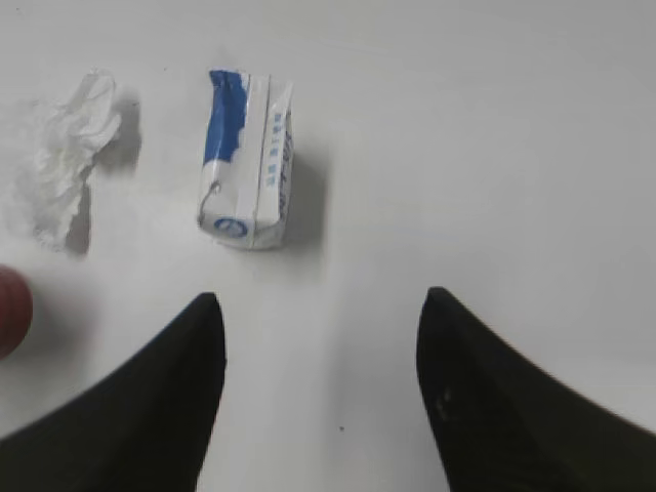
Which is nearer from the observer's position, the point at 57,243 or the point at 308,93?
the point at 57,243

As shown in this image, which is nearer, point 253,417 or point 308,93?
point 253,417

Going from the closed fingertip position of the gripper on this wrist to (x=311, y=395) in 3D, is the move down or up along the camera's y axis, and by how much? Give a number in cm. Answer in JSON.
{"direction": "down", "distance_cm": 7.2}

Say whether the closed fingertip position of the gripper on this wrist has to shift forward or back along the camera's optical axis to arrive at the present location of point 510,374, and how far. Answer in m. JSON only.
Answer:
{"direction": "back", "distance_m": 0.039}

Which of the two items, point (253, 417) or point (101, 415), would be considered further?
point (253, 417)

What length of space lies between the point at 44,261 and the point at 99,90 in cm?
10.0

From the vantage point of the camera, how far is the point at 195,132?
30.7 cm

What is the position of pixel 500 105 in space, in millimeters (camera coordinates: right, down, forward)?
(113, -81, 335)

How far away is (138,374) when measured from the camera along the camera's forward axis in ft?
0.274

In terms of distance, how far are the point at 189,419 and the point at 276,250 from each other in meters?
0.208

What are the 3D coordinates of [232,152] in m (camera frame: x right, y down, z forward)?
(-0.040, -0.031, 0.206)

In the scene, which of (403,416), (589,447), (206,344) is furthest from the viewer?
(403,416)

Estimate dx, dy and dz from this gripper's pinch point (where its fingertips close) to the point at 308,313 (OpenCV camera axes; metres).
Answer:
(-0.012, 0.026, 0.177)

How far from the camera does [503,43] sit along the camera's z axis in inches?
13.47

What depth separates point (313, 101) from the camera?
319 millimetres

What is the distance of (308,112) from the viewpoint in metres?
0.318

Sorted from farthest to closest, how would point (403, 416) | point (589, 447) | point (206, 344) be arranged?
point (403, 416) > point (206, 344) > point (589, 447)

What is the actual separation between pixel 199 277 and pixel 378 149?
136mm

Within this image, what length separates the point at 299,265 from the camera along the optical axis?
30.2cm

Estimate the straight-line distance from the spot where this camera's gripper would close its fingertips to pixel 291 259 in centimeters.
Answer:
18.2

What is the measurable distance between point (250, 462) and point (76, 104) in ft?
0.710

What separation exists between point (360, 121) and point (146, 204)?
141 mm

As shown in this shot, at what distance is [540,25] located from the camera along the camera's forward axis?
34.8 centimetres

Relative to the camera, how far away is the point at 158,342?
0.308 ft

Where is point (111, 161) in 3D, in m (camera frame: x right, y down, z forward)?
(-0.129, -0.039, 0.298)

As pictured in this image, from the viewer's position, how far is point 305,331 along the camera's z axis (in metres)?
0.297

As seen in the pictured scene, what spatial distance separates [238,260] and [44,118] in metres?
0.140
